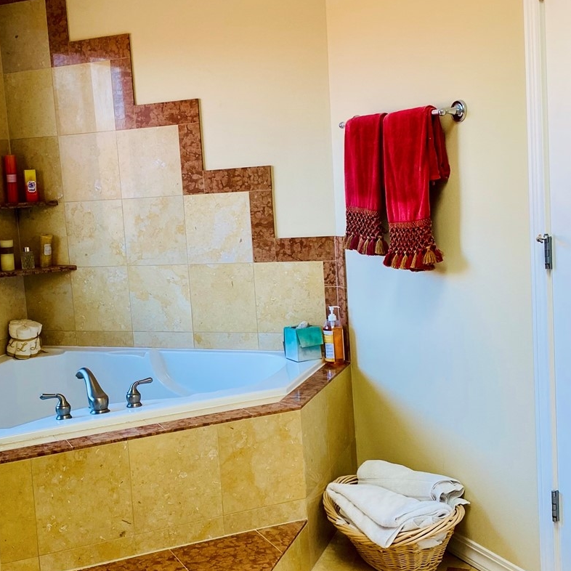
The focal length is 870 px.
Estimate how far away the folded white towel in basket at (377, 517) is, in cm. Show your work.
Opposite edges: (325, 490), (453, 510)
Physical size: about 40.8 cm
Size in pixels = sqrt((453 - 325)^2 + (510 - 490)^2) = 130 px
Distance = focal length * physical size / size in pixels = 870 * 40.8 / 130 = 273.0 cm
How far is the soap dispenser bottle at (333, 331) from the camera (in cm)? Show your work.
Opposite edges: (332, 305), (334, 364)
Physical size: about 22.6 cm
Size in pixels = sqrt((334 - 332)^2 + (364 - 305)^2) = 59 px
Distance = focal length * physical size / size in pixels = 870 * 22.6 / 59 = 333.3 cm
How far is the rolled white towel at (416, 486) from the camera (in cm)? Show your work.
Opposite edges: (358, 469), (462, 495)
Physical size: about 36.2 cm
Size in pixels = sqrt((462 - 358)^2 + (495 - 469)^2) = 107 px
Distance = focal length * physical size / size in pixels = 870 * 36.2 / 107 = 294.3 cm
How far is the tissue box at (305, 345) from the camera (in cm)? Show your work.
Opposite edges: (283, 343), (322, 343)
Physical size: about 15.3 cm
Size in pixels = 322 - 283 = 39 px
Distance = focal length * physical size / size in pixels = 870 * 15.3 / 39 = 341.3 cm
